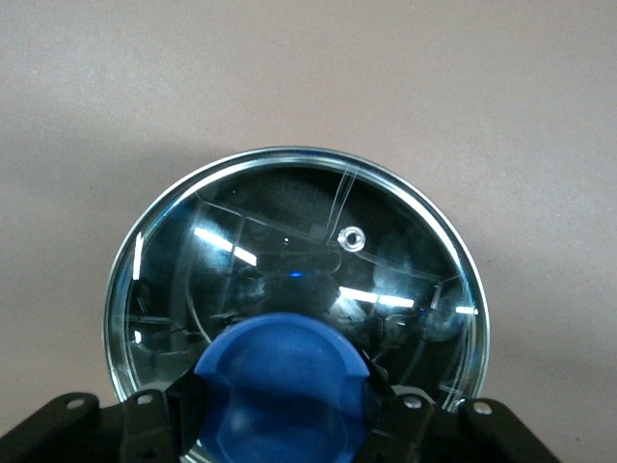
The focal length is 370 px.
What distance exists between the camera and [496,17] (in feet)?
0.742

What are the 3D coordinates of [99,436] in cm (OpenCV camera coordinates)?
(-5.7, 5.4, 9.9)

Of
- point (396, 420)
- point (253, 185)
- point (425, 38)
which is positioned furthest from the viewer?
point (425, 38)

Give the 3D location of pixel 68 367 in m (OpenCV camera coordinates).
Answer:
(-0.172, 0.094, 0.263)

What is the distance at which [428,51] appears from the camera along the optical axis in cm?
23.0

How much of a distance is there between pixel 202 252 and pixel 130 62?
0.143 m

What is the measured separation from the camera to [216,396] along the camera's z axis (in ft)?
0.415

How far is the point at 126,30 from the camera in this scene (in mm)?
230

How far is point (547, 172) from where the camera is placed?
239 mm

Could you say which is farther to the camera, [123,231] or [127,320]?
[123,231]

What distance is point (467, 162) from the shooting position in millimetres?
239

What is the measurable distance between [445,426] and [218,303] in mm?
115

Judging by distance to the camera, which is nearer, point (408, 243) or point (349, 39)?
point (408, 243)

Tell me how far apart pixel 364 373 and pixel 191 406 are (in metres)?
0.058

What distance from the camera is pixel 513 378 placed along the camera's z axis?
0.851ft

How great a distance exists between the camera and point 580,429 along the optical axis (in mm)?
265

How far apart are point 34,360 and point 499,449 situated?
0.300 m

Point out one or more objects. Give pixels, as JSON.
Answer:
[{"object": "glass lid", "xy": [300, 260]}]
